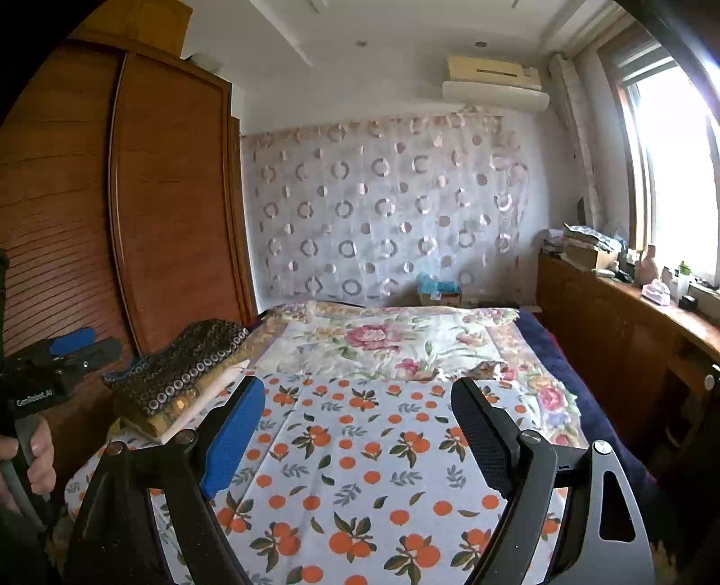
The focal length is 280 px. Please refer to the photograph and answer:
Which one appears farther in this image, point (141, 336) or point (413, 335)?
point (413, 335)

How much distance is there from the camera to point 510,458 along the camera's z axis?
66 mm

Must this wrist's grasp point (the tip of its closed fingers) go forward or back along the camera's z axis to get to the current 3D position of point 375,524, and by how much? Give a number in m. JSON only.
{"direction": "forward", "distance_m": 0.105}

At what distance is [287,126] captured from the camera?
1.899m

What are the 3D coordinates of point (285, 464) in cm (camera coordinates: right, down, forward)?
(-10.0, 20.7, 32.3)

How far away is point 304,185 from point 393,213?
0.730 m

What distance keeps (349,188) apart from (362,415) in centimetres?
191.4

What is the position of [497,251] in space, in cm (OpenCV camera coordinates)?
(103.8, -42.7, 196.6)

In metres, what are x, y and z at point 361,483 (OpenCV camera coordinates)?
(0.000, 0.212, 0.292)

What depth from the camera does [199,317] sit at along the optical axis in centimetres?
107.2

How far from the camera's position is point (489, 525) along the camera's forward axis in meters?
0.210

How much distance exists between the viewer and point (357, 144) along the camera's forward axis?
1877 millimetres

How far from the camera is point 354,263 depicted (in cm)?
220.2

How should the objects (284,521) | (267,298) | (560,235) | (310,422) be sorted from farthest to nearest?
1. (267,298)
2. (560,235)
3. (310,422)
4. (284,521)

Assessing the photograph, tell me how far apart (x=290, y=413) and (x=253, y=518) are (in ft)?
0.665

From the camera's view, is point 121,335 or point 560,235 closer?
point 121,335

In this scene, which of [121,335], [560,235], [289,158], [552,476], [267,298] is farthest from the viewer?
[267,298]

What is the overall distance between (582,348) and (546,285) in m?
0.658

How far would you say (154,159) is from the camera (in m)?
0.710

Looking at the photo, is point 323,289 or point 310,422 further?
point 323,289

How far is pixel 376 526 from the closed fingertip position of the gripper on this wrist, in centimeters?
22.0

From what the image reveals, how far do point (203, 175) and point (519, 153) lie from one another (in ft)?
6.884

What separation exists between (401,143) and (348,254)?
0.963 m

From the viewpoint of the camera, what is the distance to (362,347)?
1.182m

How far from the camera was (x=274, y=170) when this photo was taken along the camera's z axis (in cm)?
204.6

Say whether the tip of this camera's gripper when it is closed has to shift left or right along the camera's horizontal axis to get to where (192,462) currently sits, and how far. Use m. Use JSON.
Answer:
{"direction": "left", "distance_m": 0.051}

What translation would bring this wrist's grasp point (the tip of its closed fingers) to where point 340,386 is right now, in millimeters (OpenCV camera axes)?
(-39, 107, 372)
